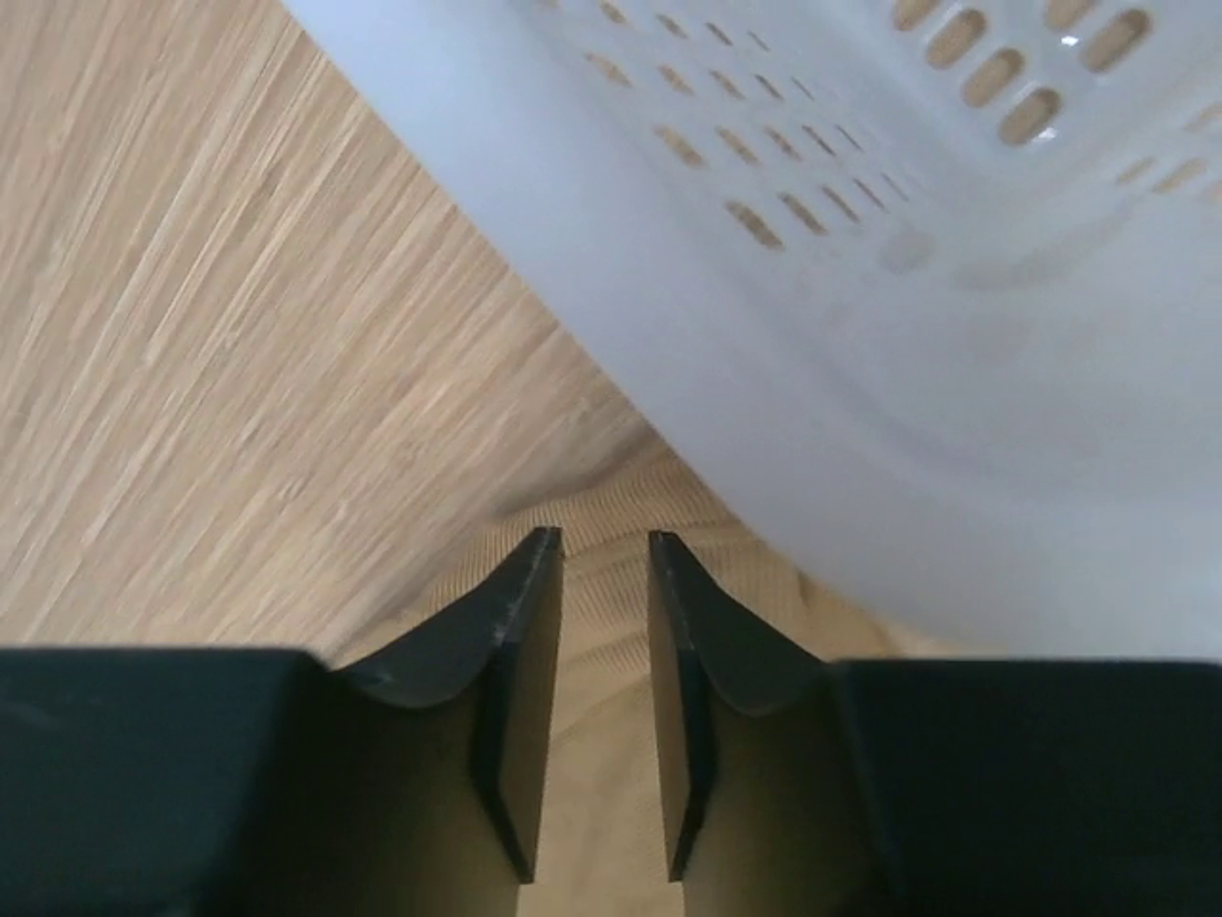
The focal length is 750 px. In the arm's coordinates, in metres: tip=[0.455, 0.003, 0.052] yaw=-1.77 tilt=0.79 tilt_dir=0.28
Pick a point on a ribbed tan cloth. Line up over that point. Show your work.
Ribbed tan cloth: at (600, 849)
Spot straight below the gripper: (663, 507)
Error right in the image ≈ -0.018 m
Error up in the image ≈ -0.104 m
Image right, in the arm's axes = (cos(yaw), sin(yaw)) = (cos(-1.77), sin(-1.77)) = (-0.198, -0.980)
Image up, in the arm's axes = (-sin(yaw), cos(yaw)) = (0.980, -0.198)
Move = error right * image right + error up * image up = -0.018 * (-0.198, -0.980) + (-0.104) * (0.980, -0.198) = (-0.098, 0.038) m
Target = tip + move = (0.455, 0.003) + (-0.098, 0.038) = (0.357, 0.041) m
Length of the move = sqrt((-0.098)^2 + 0.038^2) = 0.105 m
Lined up before the move (within 0.02 m)? 0.105 >= 0.02, so no
